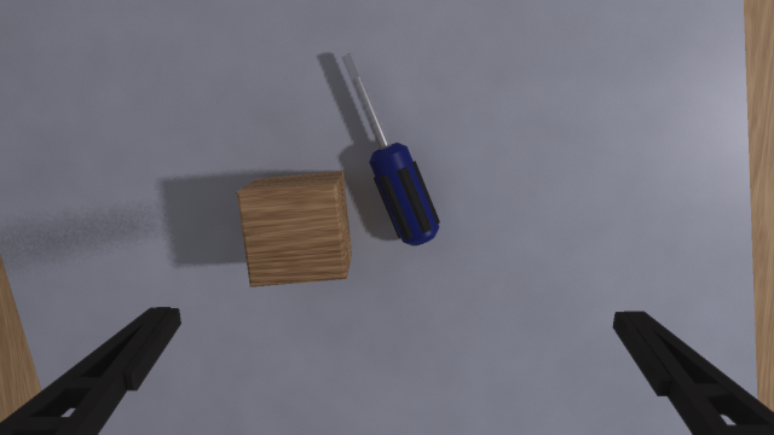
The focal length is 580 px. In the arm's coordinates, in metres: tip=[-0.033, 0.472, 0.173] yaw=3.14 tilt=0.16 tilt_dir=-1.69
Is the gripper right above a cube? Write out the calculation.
Cube: pixel (295, 228)
Spot straight below the gripper: (391, 213)
Gap right in the picture ≈ -0.036 m
Gap up in the picture ≈ -0.001 m
Picture right, in the arm's axes = (cos(yaw), sin(yaw)) = (cos(3.14), sin(3.14)) = (-1.000, 0.002)
Picture up, in the arm's axes = (-sin(yaw), cos(yaw)) = (-0.002, -1.000)
Move = gap right · picture right + gap up · picture up = -0.036 · (-1.000, 0.002) + (-0.001) · (-0.002, -1.000) = (0.036, 0.001) m
Target = tip + move = (-0.033, 0.472) + (0.036, 0.001) = (0.003, 0.473) m
Distance to move = √(0.036² + 0.001²) = 0.036 m
Lined up (within 0.02 m)? 0.036 ≥ 0.02, so no
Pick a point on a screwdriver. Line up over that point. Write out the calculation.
Screwdriver: pixel (396, 173)
Spot straight below the gripper: (391, 213)
Gap right in the picture ≈ 0.002 m
Gap up in the picture ≈ 0.018 m
Picture right, in the arm's axes = (cos(yaw), sin(yaw)) = (cos(3.14), sin(3.14)) = (-1.000, 0.002)
Picture up, in the arm's axes = (-sin(yaw), cos(yaw)) = (-0.002, -1.000)
Move = gap right · picture right + gap up · picture up = 0.002 · (-1.000, 0.002) + 0.018 · (-0.002, -1.000) = (-0.002, -0.018) m
Target = tip + move = (-0.033, 0.472) + (-0.002, -0.018) = (-0.035, 0.454) m
Distance to move = √((-0.002)² + (-0.018)²) = 0.018 m
Lined up to begin with (within 0.02 m)? 0.018 < 0.02, so yes
